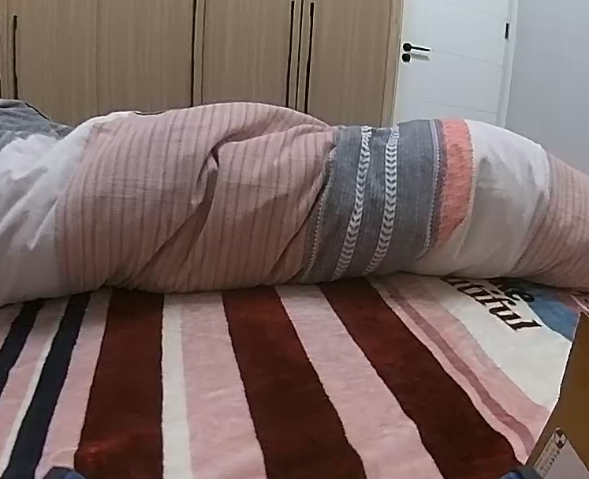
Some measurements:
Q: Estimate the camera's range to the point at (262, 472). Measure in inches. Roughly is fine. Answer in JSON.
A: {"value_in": 13}
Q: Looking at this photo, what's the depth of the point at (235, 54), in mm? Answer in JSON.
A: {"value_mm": 1971}
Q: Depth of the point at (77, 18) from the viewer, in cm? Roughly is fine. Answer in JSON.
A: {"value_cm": 175}
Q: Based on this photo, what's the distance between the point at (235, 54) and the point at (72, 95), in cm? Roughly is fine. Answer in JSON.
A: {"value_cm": 71}
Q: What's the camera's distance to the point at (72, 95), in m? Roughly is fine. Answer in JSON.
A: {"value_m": 1.86}
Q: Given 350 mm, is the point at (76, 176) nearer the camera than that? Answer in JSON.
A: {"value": false}
